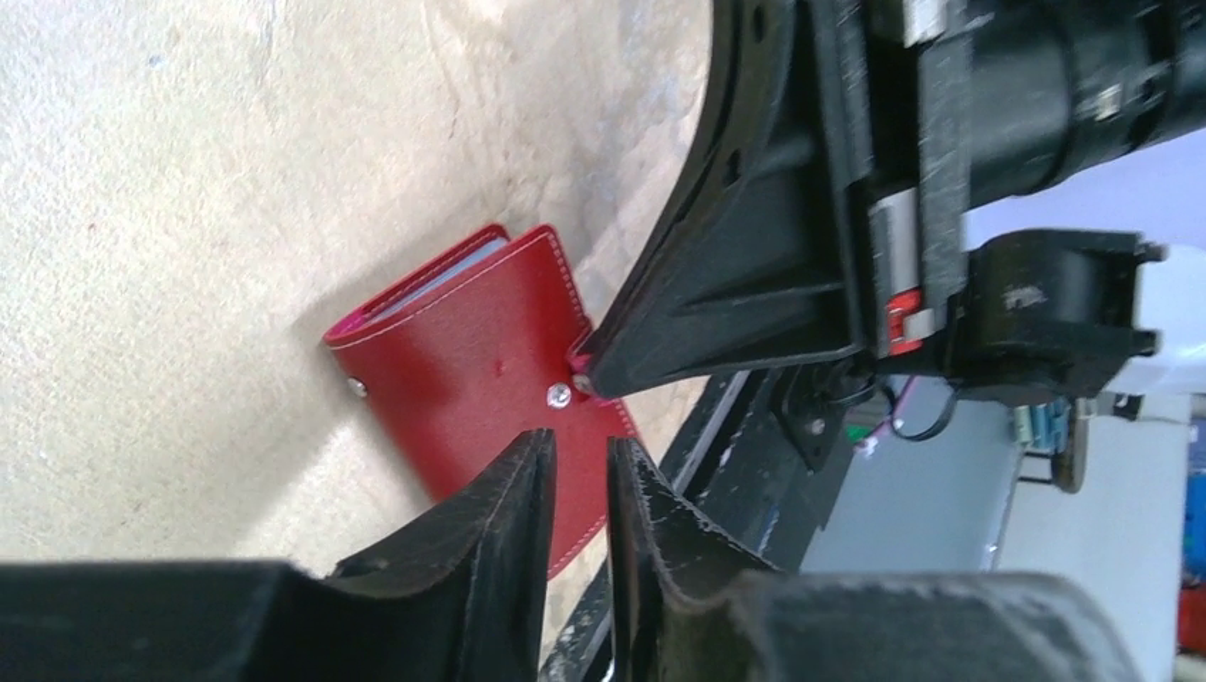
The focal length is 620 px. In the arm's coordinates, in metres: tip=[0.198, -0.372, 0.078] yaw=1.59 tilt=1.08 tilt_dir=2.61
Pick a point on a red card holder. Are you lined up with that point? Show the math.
Red card holder: at (454, 348)
Spot straight below the gripper: (465, 424)
Gap right in the image ≈ -0.006 m
Gap up in the image ≈ 0.022 m
Image right, in the arm's axes = (cos(yaw), sin(yaw)) = (cos(1.59), sin(1.59)) = (-0.019, 1.000)
Image up, in the arm's axes = (-sin(yaw), cos(yaw)) = (-1.000, -0.019)
Move = gap right × image right + gap up × image up = -0.006 × (-0.019, 1.000) + 0.022 × (-1.000, -0.019) = (-0.022, -0.006) m
New position = tip + move = (0.198, -0.372) + (-0.022, -0.006) = (0.176, -0.378) m
Length of the move = √((-0.022)² + (-0.006)²) = 0.023 m
Lined up (within 0.02 m)? 0.023 ≥ 0.02, so no
